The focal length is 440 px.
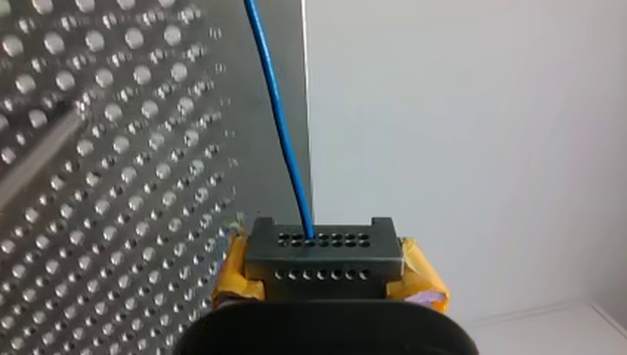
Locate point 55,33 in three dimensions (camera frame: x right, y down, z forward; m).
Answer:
(-0.135, -0.081, 0.231)

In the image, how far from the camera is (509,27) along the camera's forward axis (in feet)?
3.17

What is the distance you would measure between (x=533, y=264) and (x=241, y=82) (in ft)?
4.22

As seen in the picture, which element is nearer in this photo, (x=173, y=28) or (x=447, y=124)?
(x=173, y=28)

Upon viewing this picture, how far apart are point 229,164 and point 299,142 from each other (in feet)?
0.15

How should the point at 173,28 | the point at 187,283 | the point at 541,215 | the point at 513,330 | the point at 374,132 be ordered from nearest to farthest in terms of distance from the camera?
1. the point at 173,28
2. the point at 187,283
3. the point at 374,132
4. the point at 541,215
5. the point at 513,330

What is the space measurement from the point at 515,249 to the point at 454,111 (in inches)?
19.33

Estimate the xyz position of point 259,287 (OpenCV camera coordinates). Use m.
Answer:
(-0.014, 0.025, 0.115)

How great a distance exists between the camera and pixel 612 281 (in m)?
1.42

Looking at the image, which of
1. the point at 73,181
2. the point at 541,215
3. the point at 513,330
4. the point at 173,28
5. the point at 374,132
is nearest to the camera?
the point at 173,28

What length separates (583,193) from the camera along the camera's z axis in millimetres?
1232

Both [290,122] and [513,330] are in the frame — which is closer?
[290,122]

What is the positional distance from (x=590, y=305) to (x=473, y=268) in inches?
18.09

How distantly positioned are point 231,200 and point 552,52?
98.9 centimetres

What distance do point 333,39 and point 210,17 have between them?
2.268ft

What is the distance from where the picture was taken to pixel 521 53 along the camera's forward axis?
1.00 m

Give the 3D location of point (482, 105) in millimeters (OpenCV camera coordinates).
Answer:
(391, -197, 1044)

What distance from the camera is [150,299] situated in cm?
31.7

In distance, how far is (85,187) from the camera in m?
0.27

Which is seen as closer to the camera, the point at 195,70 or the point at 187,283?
the point at 195,70

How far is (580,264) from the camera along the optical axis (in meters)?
1.35

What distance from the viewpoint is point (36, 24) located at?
0.748ft

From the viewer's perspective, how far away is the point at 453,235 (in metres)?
1.21
